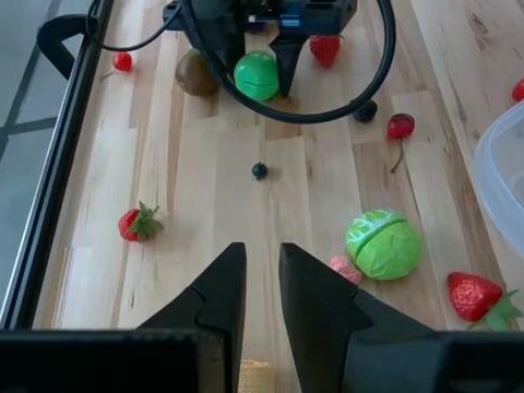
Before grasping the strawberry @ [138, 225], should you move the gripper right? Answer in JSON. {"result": false}
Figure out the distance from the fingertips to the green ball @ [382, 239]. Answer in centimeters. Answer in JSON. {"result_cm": 16.7}
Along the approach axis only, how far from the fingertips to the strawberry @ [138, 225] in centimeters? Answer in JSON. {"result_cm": 20.4}
